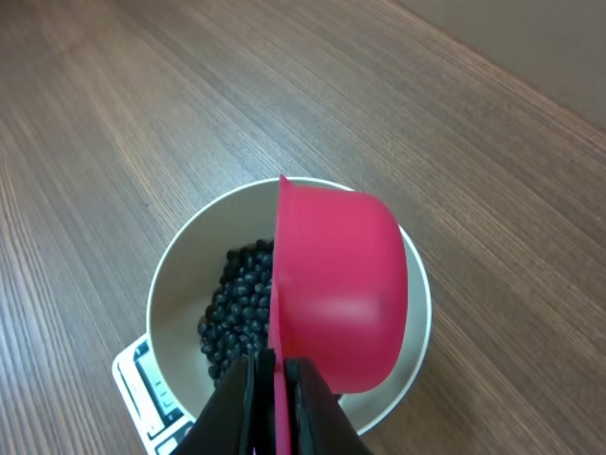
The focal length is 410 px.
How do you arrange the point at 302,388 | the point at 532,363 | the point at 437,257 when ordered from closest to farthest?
1. the point at 302,388
2. the point at 532,363
3. the point at 437,257

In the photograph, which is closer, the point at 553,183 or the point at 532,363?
the point at 532,363

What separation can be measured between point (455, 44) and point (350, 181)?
0.699 feet

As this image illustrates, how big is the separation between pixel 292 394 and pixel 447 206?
0.32 meters

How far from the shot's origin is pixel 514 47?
0.42 meters

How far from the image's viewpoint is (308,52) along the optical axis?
48.8cm

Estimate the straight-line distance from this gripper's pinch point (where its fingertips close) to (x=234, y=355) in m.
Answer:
0.19

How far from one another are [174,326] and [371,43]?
15.39 inches

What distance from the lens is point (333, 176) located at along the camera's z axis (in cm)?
40.2

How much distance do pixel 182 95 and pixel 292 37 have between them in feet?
0.50

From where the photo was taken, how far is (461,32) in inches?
18.12

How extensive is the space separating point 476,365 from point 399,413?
68mm

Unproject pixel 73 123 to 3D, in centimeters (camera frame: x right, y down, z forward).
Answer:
(-27.9, -12.7, 47.8)

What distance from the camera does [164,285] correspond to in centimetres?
26.1

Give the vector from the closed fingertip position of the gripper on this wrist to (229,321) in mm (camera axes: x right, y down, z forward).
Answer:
(-45, 31, 189)

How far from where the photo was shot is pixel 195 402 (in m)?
0.23

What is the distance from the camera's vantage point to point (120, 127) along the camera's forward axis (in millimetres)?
466

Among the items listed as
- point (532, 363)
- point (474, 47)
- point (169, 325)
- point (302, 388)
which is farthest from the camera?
point (474, 47)

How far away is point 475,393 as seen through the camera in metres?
0.30

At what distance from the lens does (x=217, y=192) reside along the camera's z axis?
40.8 centimetres

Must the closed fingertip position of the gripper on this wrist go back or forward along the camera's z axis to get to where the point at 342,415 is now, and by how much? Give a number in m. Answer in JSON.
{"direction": "back", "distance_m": 0.027}

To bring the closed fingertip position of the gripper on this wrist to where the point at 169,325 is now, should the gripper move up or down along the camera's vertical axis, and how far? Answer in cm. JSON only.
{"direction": "down", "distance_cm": 2.9}

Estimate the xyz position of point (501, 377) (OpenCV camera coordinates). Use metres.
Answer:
(0.144, 0.109, 0.306)

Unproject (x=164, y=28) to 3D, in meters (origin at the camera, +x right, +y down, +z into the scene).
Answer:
(-0.189, -0.271, 0.543)

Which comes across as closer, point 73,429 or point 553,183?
point 73,429

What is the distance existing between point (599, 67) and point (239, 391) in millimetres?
428

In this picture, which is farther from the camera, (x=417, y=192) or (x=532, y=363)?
(x=417, y=192)
